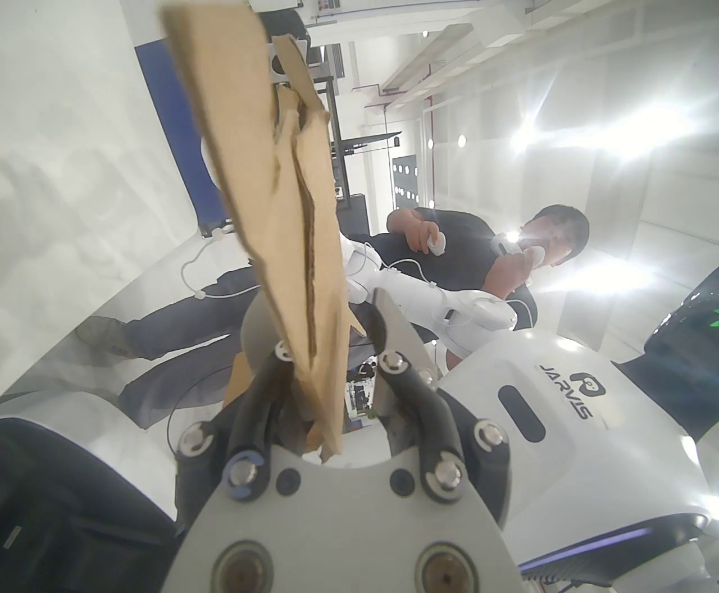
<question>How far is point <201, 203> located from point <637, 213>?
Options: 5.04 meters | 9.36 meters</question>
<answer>5.04 meters</answer>
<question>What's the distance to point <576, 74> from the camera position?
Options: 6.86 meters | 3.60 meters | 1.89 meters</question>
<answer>3.60 meters</answer>
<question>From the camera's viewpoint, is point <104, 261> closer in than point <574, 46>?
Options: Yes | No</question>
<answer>Yes</answer>
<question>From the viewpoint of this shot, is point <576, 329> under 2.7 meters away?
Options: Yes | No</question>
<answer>No</answer>
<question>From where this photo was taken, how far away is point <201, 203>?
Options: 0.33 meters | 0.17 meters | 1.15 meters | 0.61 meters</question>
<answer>0.61 meters</answer>
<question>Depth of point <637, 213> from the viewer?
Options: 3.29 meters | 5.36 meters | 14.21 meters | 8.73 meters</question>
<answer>3.29 meters</answer>
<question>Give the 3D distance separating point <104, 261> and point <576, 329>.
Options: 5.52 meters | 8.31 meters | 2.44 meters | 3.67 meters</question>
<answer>5.52 meters</answer>
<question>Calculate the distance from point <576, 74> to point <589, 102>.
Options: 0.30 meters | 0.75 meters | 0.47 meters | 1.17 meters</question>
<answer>0.47 meters</answer>
